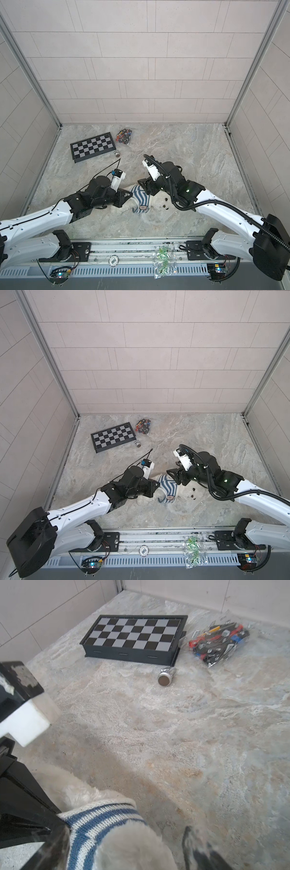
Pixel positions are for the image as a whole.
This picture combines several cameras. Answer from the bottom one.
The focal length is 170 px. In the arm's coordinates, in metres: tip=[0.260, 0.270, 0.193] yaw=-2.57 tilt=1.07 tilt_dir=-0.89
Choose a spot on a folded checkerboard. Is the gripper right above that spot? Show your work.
Folded checkerboard: pixel (135, 634)
Spot straight below the gripper: (147, 852)
Gap right in the picture ≈ 0.014 m, after correcting for the viewing angle (in raw pixels, the point is left of the landing spot)
Gap up in the picture ≈ 0.424 m
Picture right, in the arm's axes = (cos(yaw), sin(yaw)) = (cos(-2.57), sin(-2.57)) = (-0.841, -0.541)
Picture up, in the arm's axes = (-sin(yaw), cos(yaw)) = (0.541, -0.841)
Move = gap right · picture right + gap up · picture up = 0.014 · (-0.841, -0.541) + 0.424 · (0.541, -0.841) = (0.218, -0.364) m
New position = tip + move = (0.260, 0.270) + (0.218, -0.364) = (0.478, -0.094) m
Distance to move = √(0.218² + (-0.364)²) = 0.424 m
Lined up (within 0.02 m)? 0.424 ≥ 0.02, so no
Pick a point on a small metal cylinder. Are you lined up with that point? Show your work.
Small metal cylinder: pixel (165, 676)
Spot straight below the gripper: (147, 852)
Gap right in the picture ≈ 0.065 m
Gap up in the picture ≈ 0.284 m
Picture right, in the arm's axes = (cos(yaw), sin(yaw)) = (cos(-2.57), sin(-2.57)) = (-0.841, -0.541)
Picture up, in the arm's axes = (-sin(yaw), cos(yaw)) = (0.541, -0.841)
Move = gap right · picture right + gap up · picture up = 0.065 · (-0.841, -0.541) + 0.284 · (0.541, -0.841) = (0.099, -0.274) m
New position = tip + move = (0.260, 0.270) + (0.099, -0.274) = (0.359, -0.004) m
Distance to move = √(0.099² + (-0.274)²) = 0.291 m
Lined up (within 0.02 m)? 0.291 ≥ 0.02, so no
